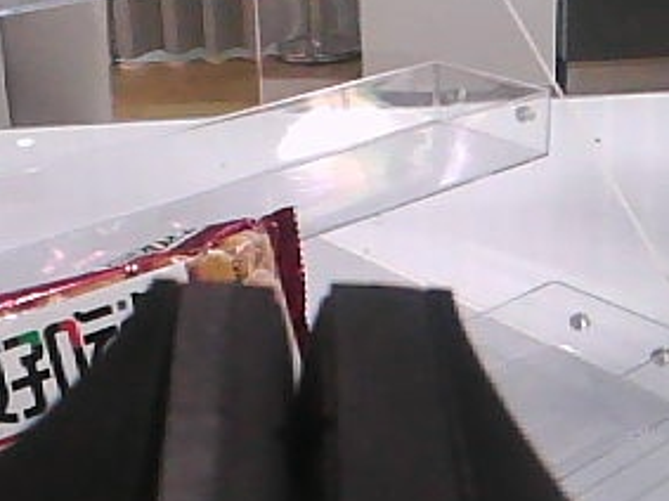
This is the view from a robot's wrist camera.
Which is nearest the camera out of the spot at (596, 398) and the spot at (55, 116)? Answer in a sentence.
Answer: The spot at (596, 398) and the spot at (55, 116) differ in depth, and the closer of them is the spot at (596, 398).
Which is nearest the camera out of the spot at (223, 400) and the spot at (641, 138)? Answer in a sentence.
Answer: The spot at (223, 400) and the spot at (641, 138) differ in depth, and the closer of them is the spot at (223, 400).
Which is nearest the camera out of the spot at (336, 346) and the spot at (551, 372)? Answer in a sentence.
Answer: The spot at (336, 346) and the spot at (551, 372) differ in depth, and the closer of them is the spot at (336, 346).
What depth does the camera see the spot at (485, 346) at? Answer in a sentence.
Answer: The distance from the camera to the spot at (485, 346) is 57.2 centimeters.
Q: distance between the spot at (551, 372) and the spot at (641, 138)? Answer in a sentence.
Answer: The actual distance between the spot at (551, 372) and the spot at (641, 138) is close to 35.2 centimeters.
